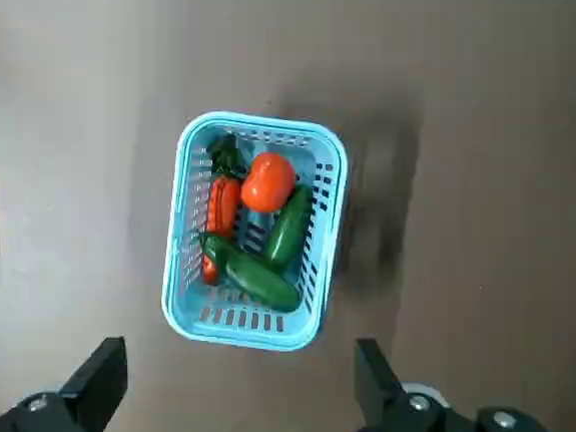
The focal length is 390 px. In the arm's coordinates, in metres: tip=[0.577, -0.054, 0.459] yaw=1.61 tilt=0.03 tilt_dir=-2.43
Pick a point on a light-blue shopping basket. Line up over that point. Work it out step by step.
Light-blue shopping basket: pixel (242, 332)
Spot straight below the gripper: (266, 214)
Gap right in the image ~ -0.027 m
Gap up in the image ~ -0.129 m
Image right, in the arm's axes = (cos(yaw), sin(yaw)) = (cos(1.61), sin(1.61)) = (-0.039, 0.999)
Image up, in the arm's axes = (-sin(yaw), cos(yaw)) = (-0.999, -0.039)
Move = gap right * image right + gap up * image up = -0.027 * (-0.039, 0.999) + (-0.129) * (-0.999, -0.039) = (0.130, -0.022) m
Goal = tip + move = (0.577, -0.054) + (0.130, -0.022) = (0.707, -0.076) m
Length of the move = sqrt(0.130**2 + (-0.022)**2) = 0.132 m
Lined up before the move (within 0.02 m)? 0.132 >= 0.02, so no
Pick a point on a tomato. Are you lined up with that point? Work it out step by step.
Tomato: pixel (269, 182)
Spot straight below the gripper: (266, 214)
Gap right in the image ~ 0.007 m
Gap up in the image ~ 0.052 m
Image right, in the arm's axes = (cos(yaw), sin(yaw)) = (cos(1.61), sin(1.61)) = (-0.039, 0.999)
Image up, in the arm's axes = (-sin(yaw), cos(yaw)) = (-0.999, -0.039)
Move = gap right * image right + gap up * image up = 0.007 * (-0.039, 0.999) + 0.052 * (-0.999, -0.039) = (-0.052, 0.005) m
Goal = tip + move = (0.577, -0.054) + (-0.052, 0.005) = (0.525, -0.049) m
Length of the move = sqrt((-0.052)**2 + 0.005**2) = 0.052 m
Lined up (within 0.02 m)? 0.052 >= 0.02, so no
